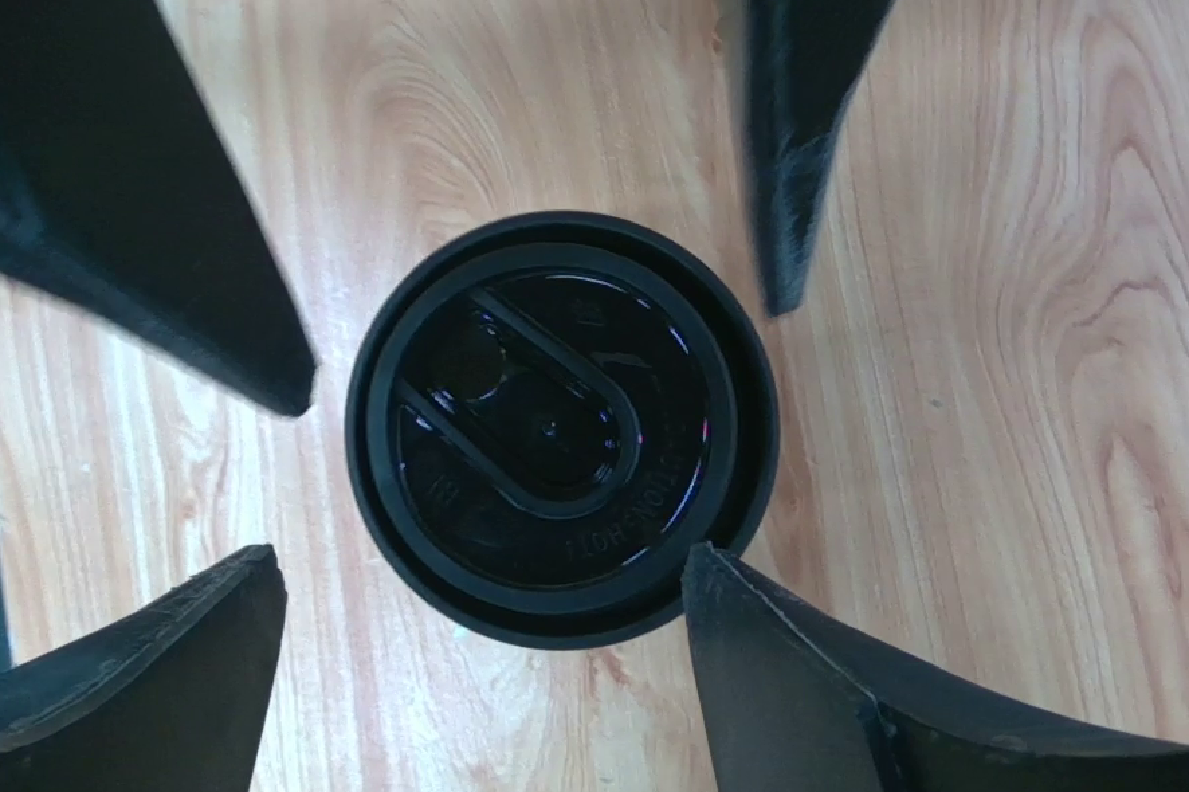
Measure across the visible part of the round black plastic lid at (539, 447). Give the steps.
True size ≈ 8.3 cm
Edge pixels: (408, 581), (710, 274)
Size in the image = √((710 - 408)² + (581 - 274)²) = 431 px
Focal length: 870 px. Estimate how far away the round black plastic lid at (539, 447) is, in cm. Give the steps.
Depth = focal length · true size / size in the image = 870 · 8.3 / 431 = 16.8 cm
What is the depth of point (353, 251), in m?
0.283
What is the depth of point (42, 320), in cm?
30.2
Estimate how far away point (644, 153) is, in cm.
26.8
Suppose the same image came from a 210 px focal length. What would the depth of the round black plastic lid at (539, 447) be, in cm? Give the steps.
Depth = focal length · true size / size in the image = 210 · 8.3 / 431 = 4.0 cm
